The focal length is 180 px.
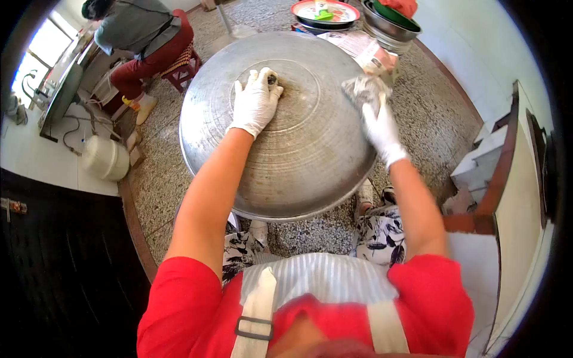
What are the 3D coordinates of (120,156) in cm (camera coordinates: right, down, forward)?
(-107.8, -14.8, 89.3)

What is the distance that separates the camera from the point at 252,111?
31.7cm

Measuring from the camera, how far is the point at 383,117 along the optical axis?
0.318 meters

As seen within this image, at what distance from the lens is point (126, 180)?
1.006 metres

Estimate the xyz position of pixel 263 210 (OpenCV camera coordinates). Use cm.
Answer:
(-3.2, 6.6, 37.0)

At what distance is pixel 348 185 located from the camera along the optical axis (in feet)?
1.195

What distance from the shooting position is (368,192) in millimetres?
770

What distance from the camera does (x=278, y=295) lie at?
0.198 m

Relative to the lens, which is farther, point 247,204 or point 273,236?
point 273,236

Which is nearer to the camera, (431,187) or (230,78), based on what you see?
(230,78)

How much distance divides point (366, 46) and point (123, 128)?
1861 millimetres

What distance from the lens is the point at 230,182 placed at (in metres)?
0.273

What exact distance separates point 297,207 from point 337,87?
0.912 ft

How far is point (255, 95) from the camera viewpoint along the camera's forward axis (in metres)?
0.325

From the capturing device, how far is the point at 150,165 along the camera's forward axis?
101.1 centimetres

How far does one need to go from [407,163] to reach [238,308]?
1.133ft

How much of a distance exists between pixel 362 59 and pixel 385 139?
0.537 metres

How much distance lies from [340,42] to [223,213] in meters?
0.829

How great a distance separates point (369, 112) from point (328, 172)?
153mm

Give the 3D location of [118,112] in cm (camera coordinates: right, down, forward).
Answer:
(-151.9, -61.7, 115.4)
